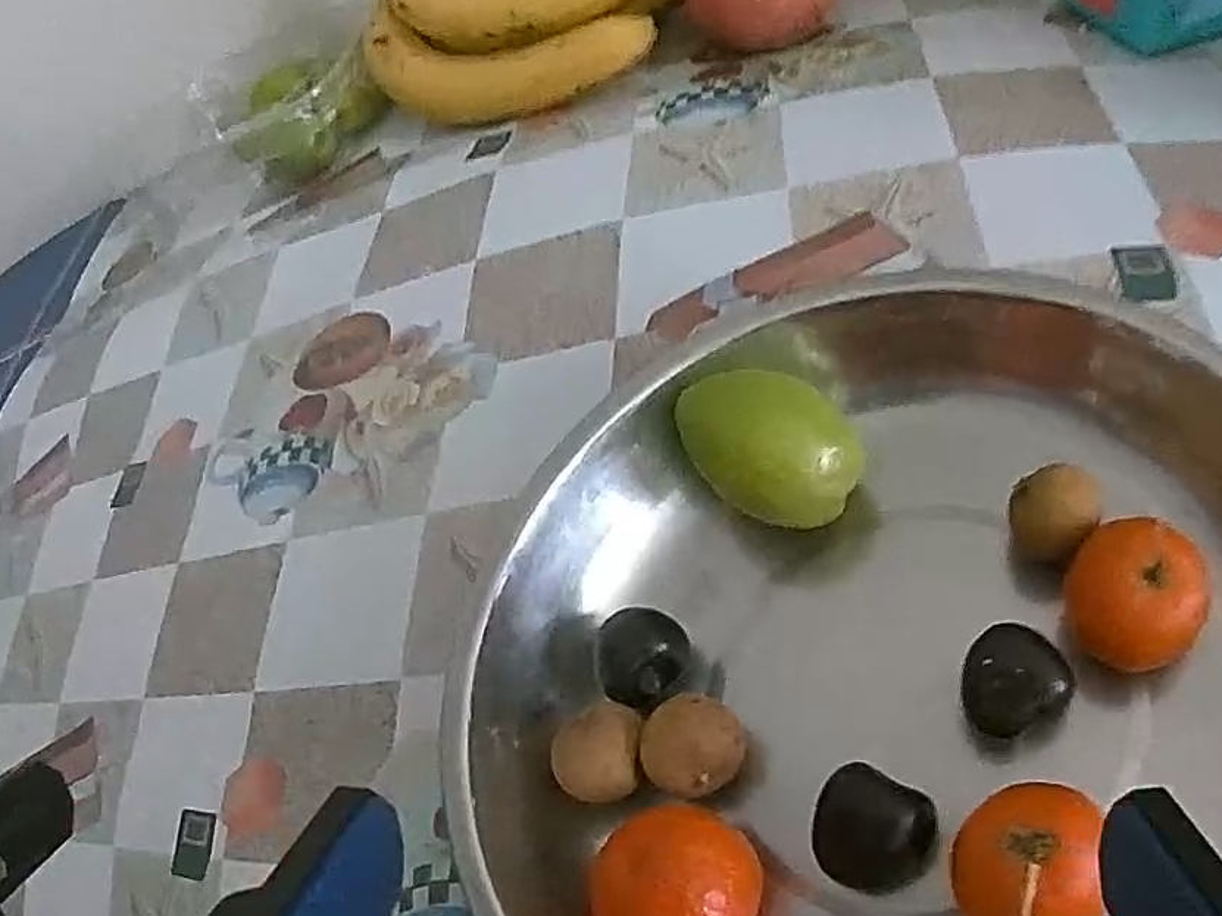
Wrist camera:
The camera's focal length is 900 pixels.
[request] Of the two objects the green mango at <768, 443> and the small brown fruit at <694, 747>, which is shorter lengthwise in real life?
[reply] The small brown fruit
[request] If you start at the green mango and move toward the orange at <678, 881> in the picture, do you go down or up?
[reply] Down
